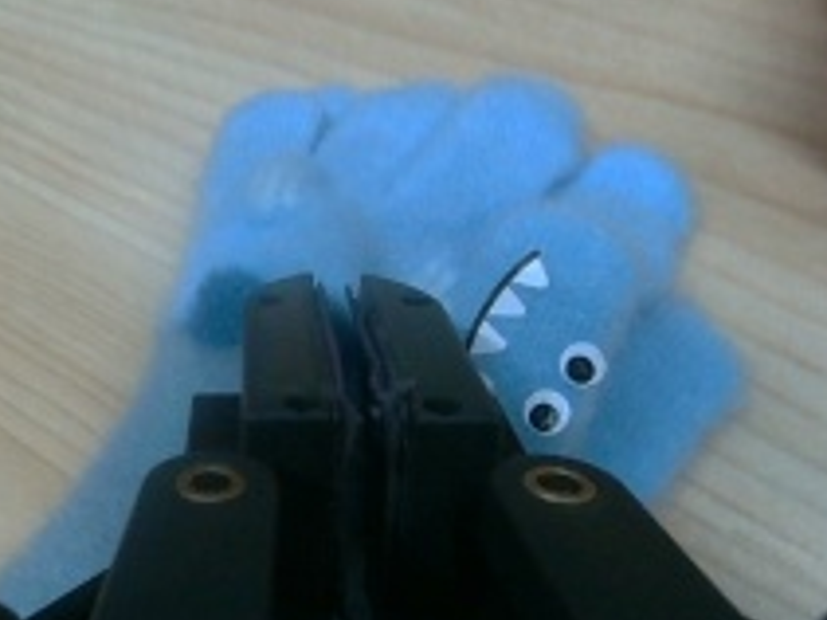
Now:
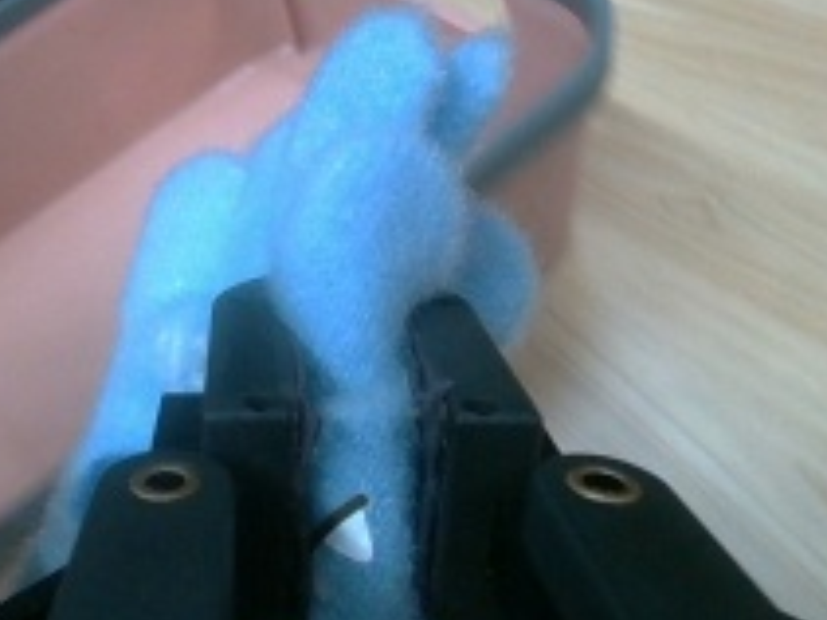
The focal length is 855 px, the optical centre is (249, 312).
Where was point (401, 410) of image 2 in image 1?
moved
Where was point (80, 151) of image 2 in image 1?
out of view
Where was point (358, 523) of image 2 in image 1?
moved
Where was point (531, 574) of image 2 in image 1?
on the gripper
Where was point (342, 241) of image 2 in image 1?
moved
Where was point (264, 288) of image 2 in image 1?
moved
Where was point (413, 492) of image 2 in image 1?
moved
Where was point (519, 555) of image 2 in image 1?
on the gripper
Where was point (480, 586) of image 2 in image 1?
on the gripper
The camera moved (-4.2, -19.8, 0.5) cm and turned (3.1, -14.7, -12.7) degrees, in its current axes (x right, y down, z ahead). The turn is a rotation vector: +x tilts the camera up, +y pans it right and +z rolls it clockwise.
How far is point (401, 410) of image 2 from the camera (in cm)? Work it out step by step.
In image 1: it moved, so can't triangulate
Depth by eye ≈ 8.5 cm
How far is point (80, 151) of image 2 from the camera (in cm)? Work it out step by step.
In image 1: out of view, so can't triangulate
Depth by eye ≈ 36.5 cm
